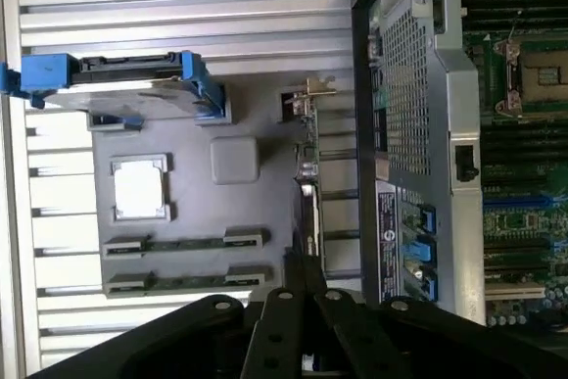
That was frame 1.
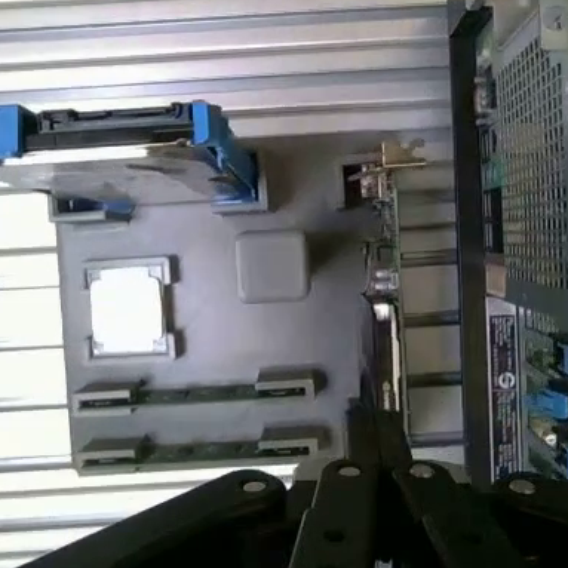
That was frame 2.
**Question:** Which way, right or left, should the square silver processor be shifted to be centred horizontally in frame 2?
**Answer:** Right.

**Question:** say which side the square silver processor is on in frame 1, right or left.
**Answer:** Left.

